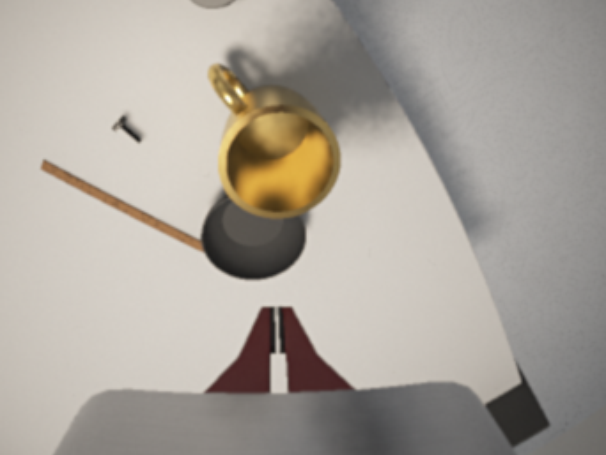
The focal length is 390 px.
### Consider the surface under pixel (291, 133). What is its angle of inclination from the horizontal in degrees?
~0°

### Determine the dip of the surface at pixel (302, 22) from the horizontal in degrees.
~0°

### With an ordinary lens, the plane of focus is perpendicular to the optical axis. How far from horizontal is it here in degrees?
~33°

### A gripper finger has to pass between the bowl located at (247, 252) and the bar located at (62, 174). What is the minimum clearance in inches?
~0.6 inches

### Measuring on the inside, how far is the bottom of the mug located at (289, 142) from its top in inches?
~3.1 inches

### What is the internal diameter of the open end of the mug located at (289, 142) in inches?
~2.6 inches

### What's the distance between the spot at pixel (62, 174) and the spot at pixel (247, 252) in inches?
~7.3 inches

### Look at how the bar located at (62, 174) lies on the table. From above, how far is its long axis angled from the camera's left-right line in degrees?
~37°

